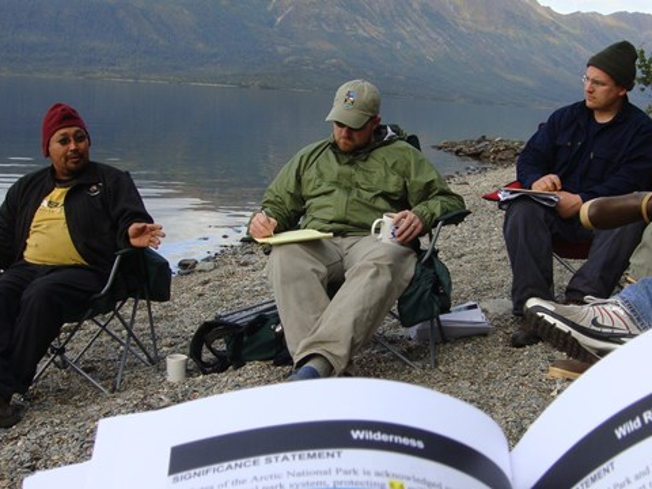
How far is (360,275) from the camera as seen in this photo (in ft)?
12.6

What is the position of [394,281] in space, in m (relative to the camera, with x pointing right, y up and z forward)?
(0.30, -0.17, 3.93)

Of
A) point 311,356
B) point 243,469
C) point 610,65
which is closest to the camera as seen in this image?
point 243,469

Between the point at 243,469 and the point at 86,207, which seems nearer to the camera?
the point at 243,469

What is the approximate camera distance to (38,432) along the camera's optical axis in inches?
141

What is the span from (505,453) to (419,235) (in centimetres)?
319

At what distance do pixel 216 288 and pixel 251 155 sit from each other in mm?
21831

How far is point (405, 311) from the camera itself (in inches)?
159

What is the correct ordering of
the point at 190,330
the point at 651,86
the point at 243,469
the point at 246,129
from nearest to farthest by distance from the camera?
1. the point at 243,469
2. the point at 190,330
3. the point at 651,86
4. the point at 246,129

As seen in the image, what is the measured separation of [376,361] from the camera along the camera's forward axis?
14.3ft

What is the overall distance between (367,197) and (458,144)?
33628mm

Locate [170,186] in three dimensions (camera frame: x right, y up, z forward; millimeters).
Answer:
(-3477, 1292, 20107)

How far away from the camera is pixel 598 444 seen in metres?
0.87

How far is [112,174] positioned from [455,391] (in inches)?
88.7

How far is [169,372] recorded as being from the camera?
435 cm

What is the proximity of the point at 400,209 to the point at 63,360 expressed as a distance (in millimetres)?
1947

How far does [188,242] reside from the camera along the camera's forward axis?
12.7 meters

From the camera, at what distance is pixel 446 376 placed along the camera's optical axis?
3.94 meters

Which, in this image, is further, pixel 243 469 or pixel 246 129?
pixel 246 129

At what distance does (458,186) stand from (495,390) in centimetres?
1604

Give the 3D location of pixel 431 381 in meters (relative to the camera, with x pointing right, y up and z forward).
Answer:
(0.46, -0.60, 3.89)

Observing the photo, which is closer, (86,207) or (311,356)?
(311,356)

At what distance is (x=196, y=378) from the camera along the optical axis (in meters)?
4.15
